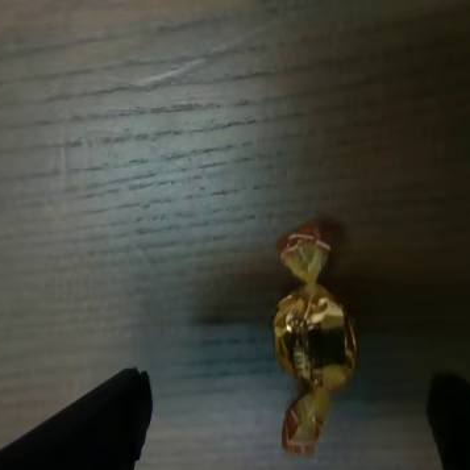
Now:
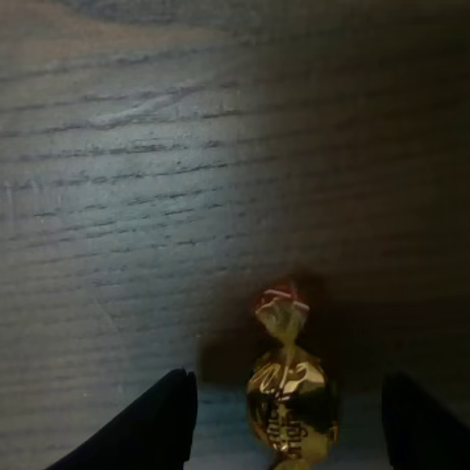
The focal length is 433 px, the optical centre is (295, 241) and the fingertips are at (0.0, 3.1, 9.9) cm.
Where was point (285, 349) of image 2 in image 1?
[308, 287]
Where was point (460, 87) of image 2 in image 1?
out of view
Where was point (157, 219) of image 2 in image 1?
[193, 172]
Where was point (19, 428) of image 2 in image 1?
[69, 364]
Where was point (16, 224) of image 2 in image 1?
[68, 178]
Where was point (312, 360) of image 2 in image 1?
[332, 296]
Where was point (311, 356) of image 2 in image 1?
[331, 293]
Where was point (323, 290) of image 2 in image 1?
[342, 235]
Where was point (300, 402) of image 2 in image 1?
[322, 334]
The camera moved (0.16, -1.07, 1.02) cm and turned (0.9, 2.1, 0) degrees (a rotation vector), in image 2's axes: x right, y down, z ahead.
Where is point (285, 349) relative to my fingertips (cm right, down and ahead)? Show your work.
Match in image 1: (308, 287)
Lens distortion: small
Without the rotation = (308, 287) rotated by (-0.9, -2.1, 0) degrees = (292, 294)
Shift in y = 294 - 349 = -55 px
Pixels from centre = 294 - 241 = 53 px
Depth = (focal length * move down - pixels from centre * move ahead) / shift = (433 * (-1.07) - 53 * 1.02) / (-55) = (-463.31 - 54.06) / (-55) = -517.37 / (-55) = 9.4 cm
Right of the camera = (x - centre x) * depth / focal length = (285 - 295) * 9.4 / 433 = -0.2 cm
Down from the camera = (y - centre y) * depth / focal length = (349 - 241) * 9.4 / 433 = 2.3 cm
Offset = (right, down, depth) - fingertips = (-0.2, 2.3, 9.4) - (0.0, 3.1, 9.9) = (-0.2, -0.8, -0.5) cm
Between the fingers? yes
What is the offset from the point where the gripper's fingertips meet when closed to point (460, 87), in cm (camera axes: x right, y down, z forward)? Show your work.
Match in image 1: out of view, so can't triangulate
Depth ~ 9.1 cm
Right of the camera = (x - centre x) * depth / focal length = (460 - 295) * 9.1 / 433 = 3.5 cm
Down from the camera = (y - centre y) * depth / focal length = (87 - 241) * 9.1 / 433 = -3.2 cm
Offset = (right, down, depth) - fingertips = (3.5, -3.2, 9.1) - (0.0, 3.1, 9.9) = (3.5, -6.3, -0.8) cm
Between the fingers? no
